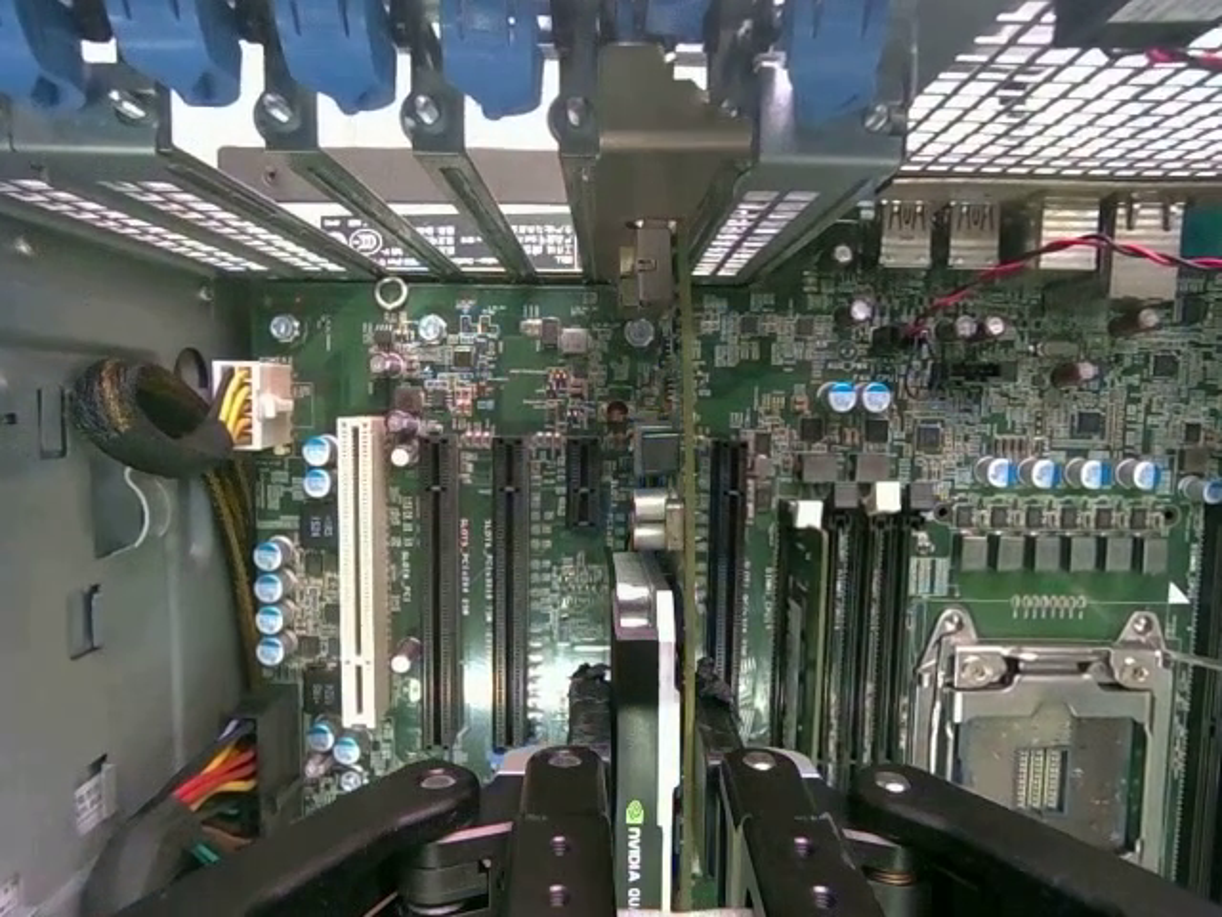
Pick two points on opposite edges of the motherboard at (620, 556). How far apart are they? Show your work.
True size ~ 26.3 cm
Edge pixels: (293, 547), (1201, 574)
Apparent size = sqrt((1201 - 293)**2 + (574 - 547)**2) = 908 px
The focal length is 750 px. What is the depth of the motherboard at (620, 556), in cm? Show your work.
Distance = focal length * true size / apparent size = 750 * 26.3 / 908 = 21.7 cm
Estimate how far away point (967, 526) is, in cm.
21.5
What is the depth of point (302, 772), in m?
0.21
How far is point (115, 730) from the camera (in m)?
0.17
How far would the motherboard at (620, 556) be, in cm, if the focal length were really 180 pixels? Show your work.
Distance = focal length * true size / apparent size = 180 * 26.3 / 908 = 5.2 cm
